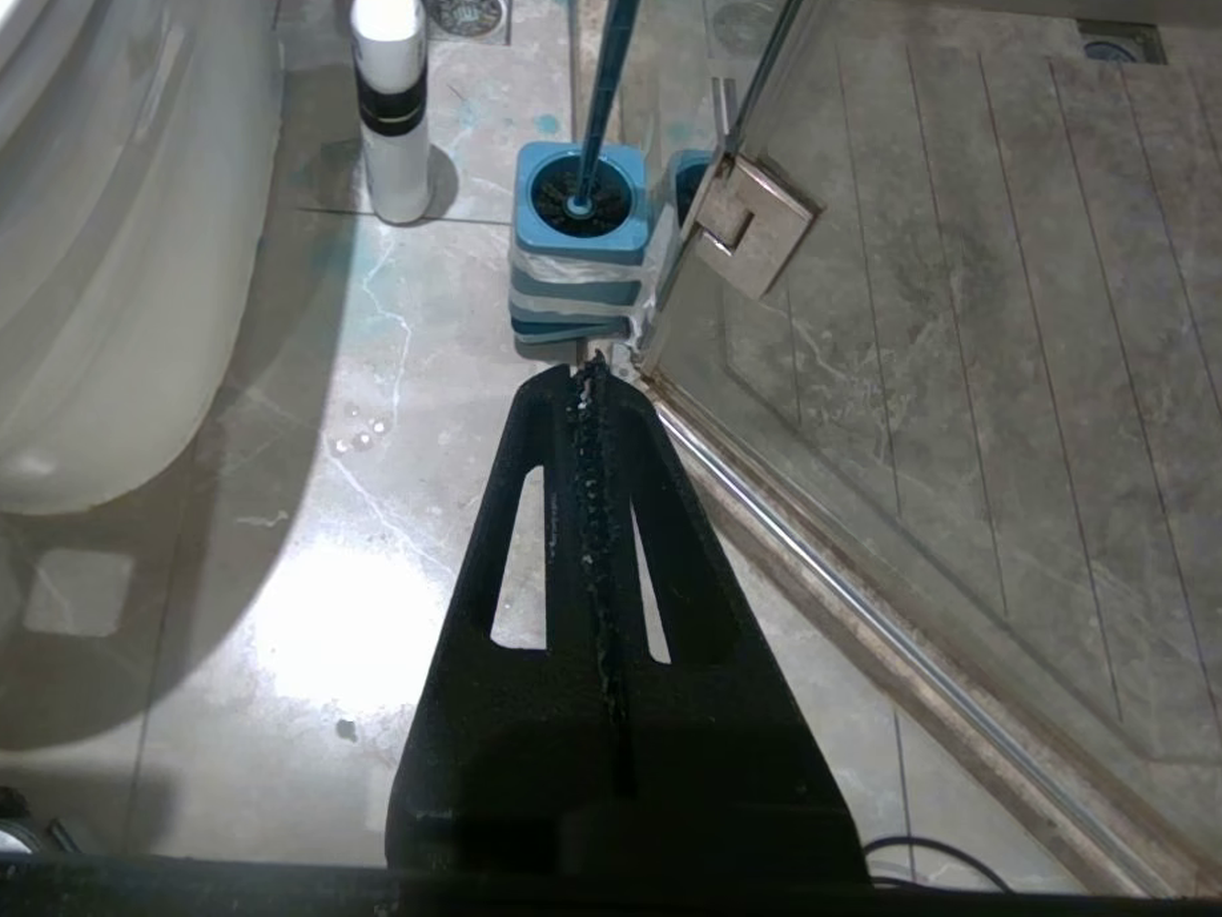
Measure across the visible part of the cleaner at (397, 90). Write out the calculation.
Physical size ≈ 5.6 cm
Edge pixels: (356, 93), (427, 89)
Size in pixels = √((427 − 356)² + (93 − 89)²) = 71 px
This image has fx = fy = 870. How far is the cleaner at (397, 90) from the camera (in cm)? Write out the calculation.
Distance = focal length × physical size / size in pixels = 870 × 5.6 / 71 = 68.6 cm
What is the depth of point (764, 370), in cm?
60.6
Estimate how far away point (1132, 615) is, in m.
0.514
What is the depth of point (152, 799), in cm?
63.5
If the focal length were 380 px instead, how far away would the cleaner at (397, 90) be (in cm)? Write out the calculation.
Distance = focal length × physical size / size in pixels = 380 × 5.6 / 71 = 30.0 cm
